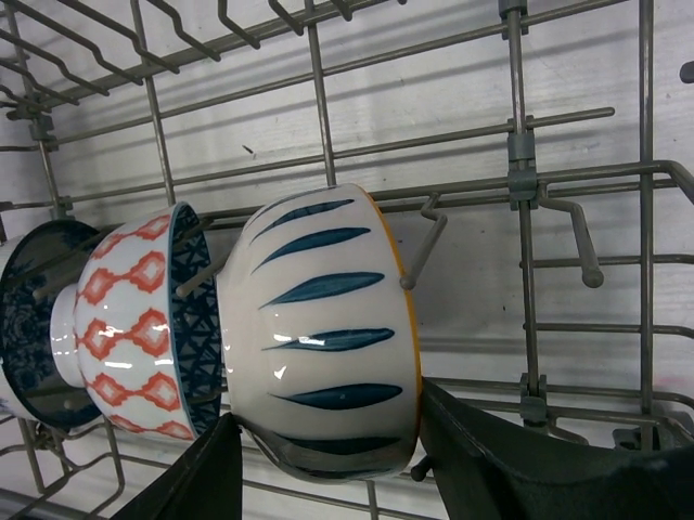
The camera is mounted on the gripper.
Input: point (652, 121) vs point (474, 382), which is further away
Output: point (474, 382)
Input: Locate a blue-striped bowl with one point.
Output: (325, 325)
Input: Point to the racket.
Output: racket not visible
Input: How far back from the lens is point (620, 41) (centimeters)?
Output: 15.5
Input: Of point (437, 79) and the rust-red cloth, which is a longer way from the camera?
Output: not visible
